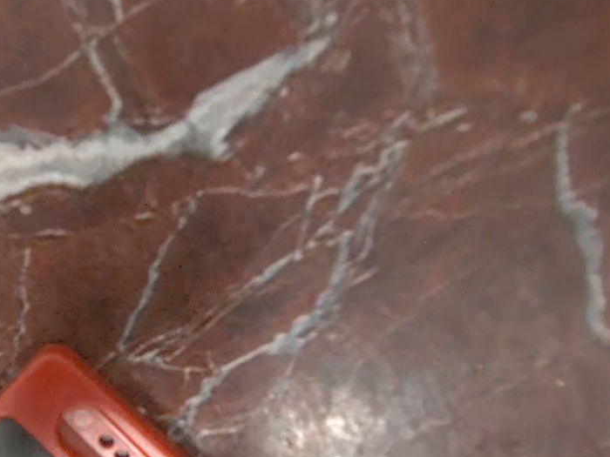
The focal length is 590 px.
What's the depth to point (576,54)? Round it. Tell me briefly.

11 cm or so.

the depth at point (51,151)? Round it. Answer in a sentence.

The depth is 9 cm.

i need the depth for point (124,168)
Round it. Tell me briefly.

About 9 cm.

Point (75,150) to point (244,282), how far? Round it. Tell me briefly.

~3 cm

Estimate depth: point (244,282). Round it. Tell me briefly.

About 10 cm.

